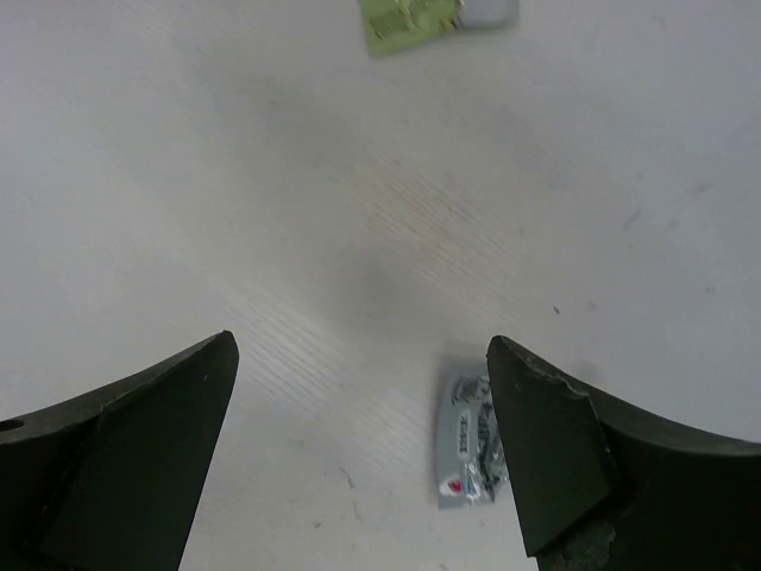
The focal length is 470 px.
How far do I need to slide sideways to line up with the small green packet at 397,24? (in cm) 1.4 to the right
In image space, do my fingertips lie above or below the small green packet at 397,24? below
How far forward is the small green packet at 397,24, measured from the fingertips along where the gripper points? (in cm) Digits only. 19.8
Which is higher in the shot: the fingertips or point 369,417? the fingertips
